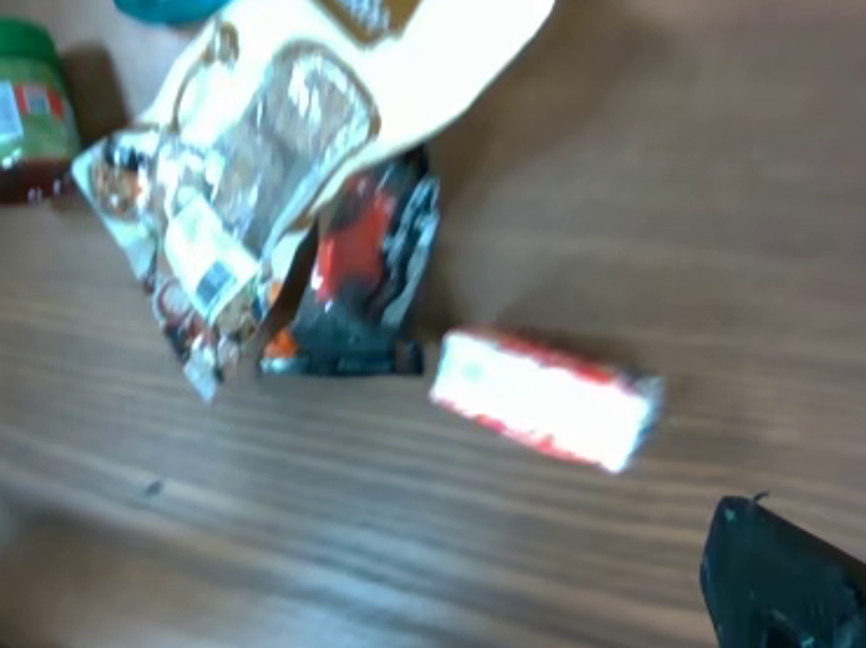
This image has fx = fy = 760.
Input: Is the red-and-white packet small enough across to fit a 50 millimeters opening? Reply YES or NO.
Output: YES
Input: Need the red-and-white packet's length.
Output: about 73 millimeters
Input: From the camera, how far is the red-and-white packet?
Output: about 255 millimeters
